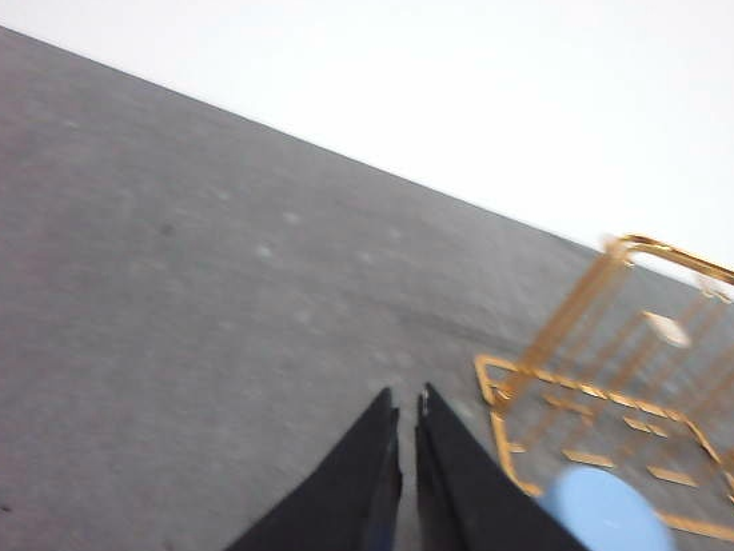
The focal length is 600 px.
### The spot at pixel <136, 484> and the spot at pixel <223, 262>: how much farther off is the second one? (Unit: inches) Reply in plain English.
Along the viewing axis, the spot at pixel <223, 262> lies beyond the spot at pixel <136, 484> by 6.8 in.

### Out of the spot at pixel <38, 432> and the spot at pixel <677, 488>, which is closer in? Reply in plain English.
Depth-wise, of the spot at pixel <38, 432> and the spot at pixel <677, 488>, the nearer is the spot at pixel <38, 432>.

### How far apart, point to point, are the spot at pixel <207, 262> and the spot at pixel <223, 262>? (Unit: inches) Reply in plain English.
The estimated distance from the spot at pixel <223, 262> to the spot at pixel <207, 262> is 0.5 in.

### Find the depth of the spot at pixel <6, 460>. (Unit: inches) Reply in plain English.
The distance between the camera and the spot at pixel <6, 460> comes out to 11.7 in.

